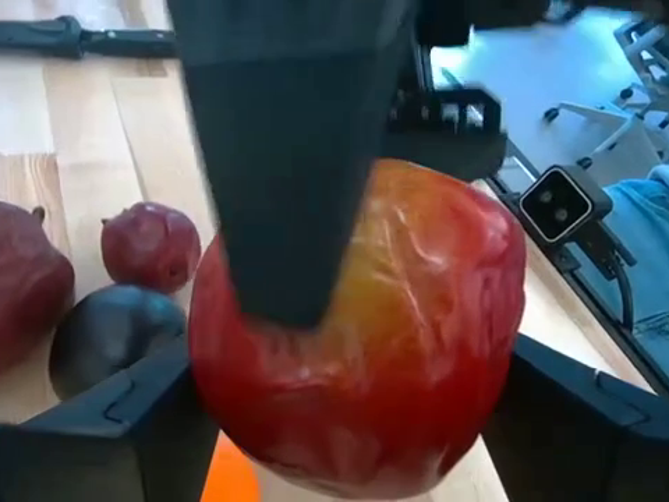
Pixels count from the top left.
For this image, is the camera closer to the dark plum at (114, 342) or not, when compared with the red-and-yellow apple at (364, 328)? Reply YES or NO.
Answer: NO
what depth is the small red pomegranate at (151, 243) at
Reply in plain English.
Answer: The depth is 21 centimetres.
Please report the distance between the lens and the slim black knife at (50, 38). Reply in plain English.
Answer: The slim black knife at (50, 38) sits about 32 centimetres away.
